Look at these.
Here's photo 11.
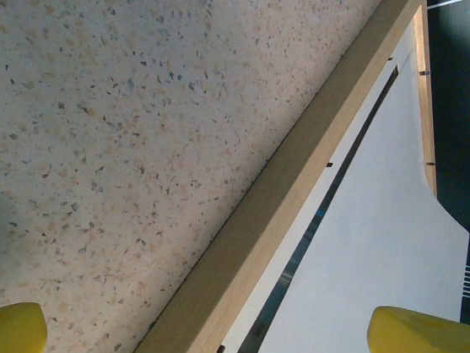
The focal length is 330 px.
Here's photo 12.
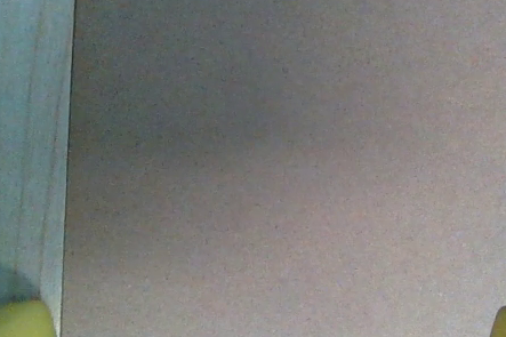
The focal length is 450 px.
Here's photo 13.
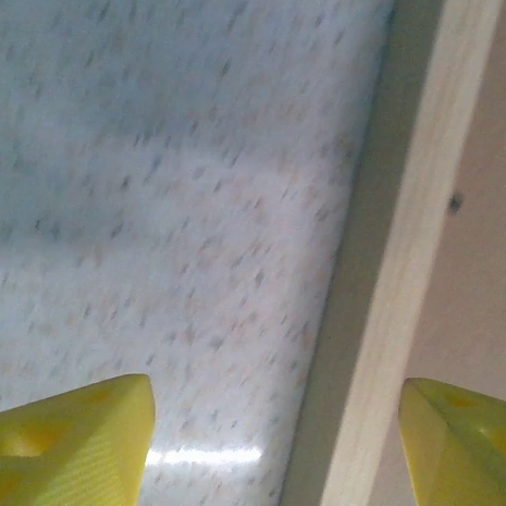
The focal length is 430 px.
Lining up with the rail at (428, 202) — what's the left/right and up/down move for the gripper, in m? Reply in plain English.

Move 0.044 m right and 0.028 m up to align with the rail at (428, 202).

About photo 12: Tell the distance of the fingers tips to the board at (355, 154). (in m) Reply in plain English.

Estimated at 0.067 m.

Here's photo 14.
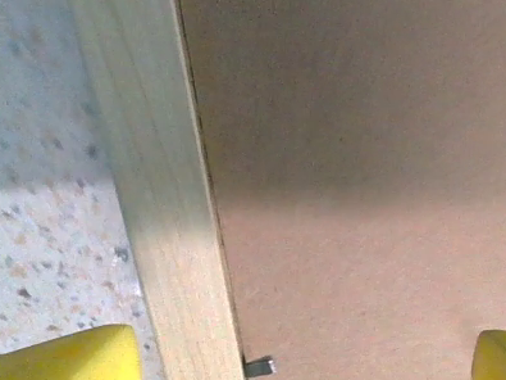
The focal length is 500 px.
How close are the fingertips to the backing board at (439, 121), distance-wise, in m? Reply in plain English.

I'd put it at 0.074 m.

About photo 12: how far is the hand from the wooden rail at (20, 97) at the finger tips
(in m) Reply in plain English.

approx 0.079 m

